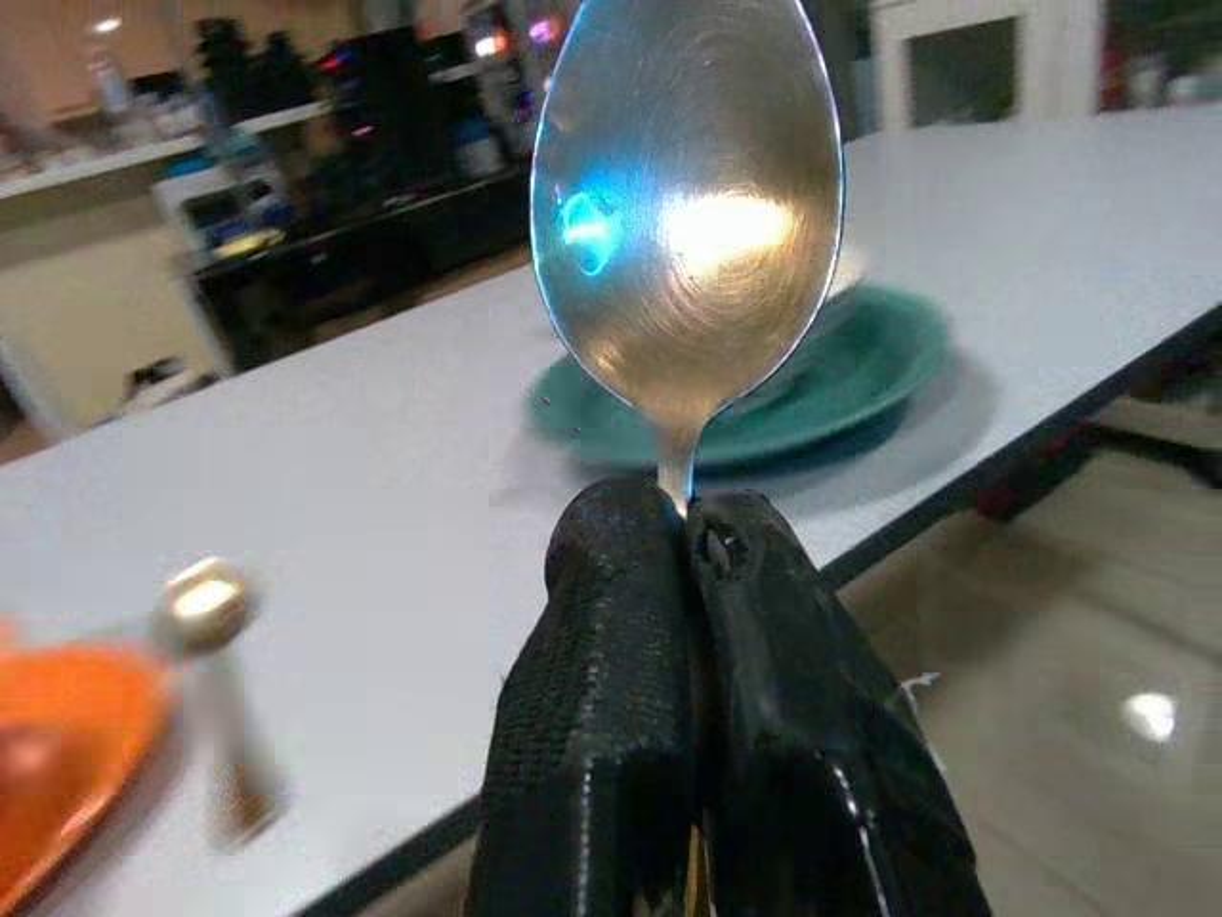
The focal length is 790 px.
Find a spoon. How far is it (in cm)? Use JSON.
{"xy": [690, 170], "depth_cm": 11.7}
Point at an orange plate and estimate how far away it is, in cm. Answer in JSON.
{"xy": [86, 755], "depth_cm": 28.1}
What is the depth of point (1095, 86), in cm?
114.5
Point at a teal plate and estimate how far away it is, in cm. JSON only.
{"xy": [884, 352], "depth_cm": 41.3}
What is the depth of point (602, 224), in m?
0.12
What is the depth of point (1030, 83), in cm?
120.6
